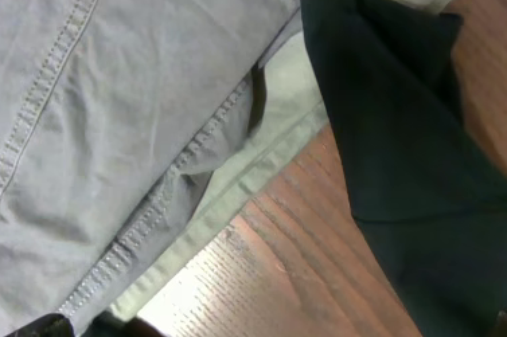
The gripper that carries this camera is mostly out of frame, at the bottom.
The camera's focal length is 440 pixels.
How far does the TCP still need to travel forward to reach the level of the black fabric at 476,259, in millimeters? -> 133 mm ahead.
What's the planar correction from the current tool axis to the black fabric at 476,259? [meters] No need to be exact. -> Aligning the claw with the black fabric at 476,259 in the end effector's frame takes 0.11 m to the right and 0.08 m down.
